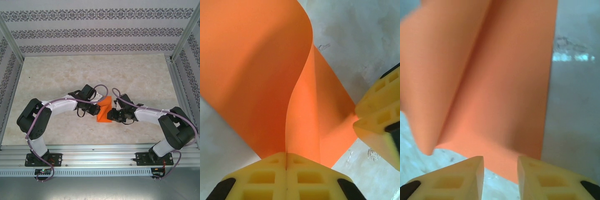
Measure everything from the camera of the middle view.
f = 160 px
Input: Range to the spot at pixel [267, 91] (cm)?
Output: Looks like 12.5 centimeters.
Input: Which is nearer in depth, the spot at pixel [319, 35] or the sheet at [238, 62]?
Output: It's the sheet at [238, 62].
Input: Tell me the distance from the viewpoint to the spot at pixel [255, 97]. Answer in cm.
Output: Estimated at 12.2 centimeters.
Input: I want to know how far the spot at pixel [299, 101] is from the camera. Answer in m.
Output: 0.137 meters, roughly.
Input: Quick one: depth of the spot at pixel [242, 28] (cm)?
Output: Around 11.7 centimeters.
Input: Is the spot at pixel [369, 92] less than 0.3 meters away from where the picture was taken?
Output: Yes
